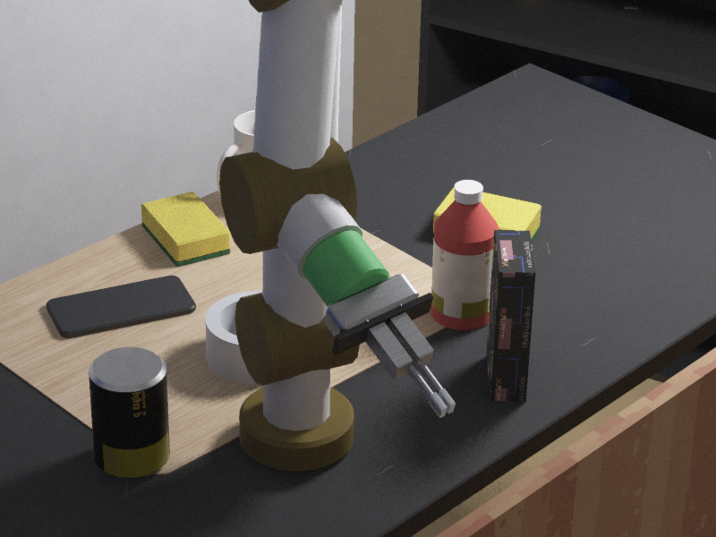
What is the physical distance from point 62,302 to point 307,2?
63.4cm

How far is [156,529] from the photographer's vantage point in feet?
6.26

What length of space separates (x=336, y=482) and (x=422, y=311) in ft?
1.02

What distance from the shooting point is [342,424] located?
1.99 metres

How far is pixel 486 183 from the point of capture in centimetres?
248.2

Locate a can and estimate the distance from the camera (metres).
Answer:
(130, 413), 1.923 metres

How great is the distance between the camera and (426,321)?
2214 millimetres

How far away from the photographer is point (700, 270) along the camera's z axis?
2318mm

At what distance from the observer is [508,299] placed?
6.649ft

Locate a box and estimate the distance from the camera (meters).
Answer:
(510,315), 2.037 meters

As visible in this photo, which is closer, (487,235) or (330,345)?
(330,345)

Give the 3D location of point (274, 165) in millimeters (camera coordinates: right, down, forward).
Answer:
(-71, -88, 1735)

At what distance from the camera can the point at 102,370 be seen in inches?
76.06

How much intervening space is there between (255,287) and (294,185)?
54.6cm

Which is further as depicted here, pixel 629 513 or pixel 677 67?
pixel 677 67

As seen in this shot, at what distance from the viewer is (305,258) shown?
1726mm

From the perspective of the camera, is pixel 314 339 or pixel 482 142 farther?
pixel 482 142

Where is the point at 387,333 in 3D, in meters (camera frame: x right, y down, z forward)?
(0.025, 0.054, 1.689)

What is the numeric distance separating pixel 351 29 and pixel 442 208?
2.344 ft
